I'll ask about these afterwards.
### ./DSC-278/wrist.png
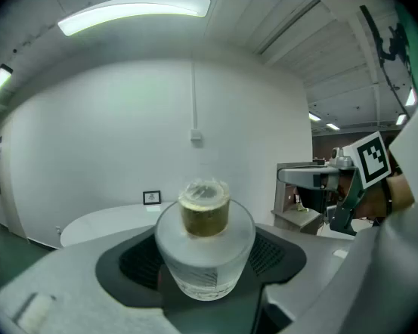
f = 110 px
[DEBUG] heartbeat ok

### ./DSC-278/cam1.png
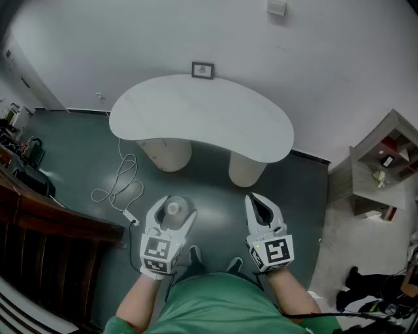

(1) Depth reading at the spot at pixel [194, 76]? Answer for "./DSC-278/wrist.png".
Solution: The estimated depth of the spot at pixel [194, 76] from the camera is 97.8 centimeters.
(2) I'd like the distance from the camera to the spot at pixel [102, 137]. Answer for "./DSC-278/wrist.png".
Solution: From the lens, the spot at pixel [102, 137] is about 76.8 centimeters away.
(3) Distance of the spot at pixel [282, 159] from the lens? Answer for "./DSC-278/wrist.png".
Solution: From the lens, the spot at pixel [282, 159] is about 132.0 centimeters away.
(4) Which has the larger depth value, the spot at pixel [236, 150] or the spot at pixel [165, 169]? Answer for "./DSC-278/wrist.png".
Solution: Given the spot at pixel [236, 150] and the spot at pixel [165, 169], the farther one from the lens is the spot at pixel [236, 150].
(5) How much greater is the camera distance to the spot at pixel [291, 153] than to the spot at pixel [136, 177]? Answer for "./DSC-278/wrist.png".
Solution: The difference in camera distance, the spot at pixel [291, 153] minus the spot at pixel [136, 177], is 49.9 centimeters.
